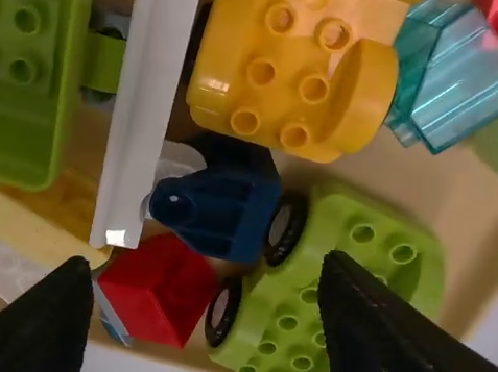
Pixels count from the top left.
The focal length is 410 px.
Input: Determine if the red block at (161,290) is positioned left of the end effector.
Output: yes
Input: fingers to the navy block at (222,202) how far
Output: around 3.6 centimeters
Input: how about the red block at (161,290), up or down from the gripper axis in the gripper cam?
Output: down
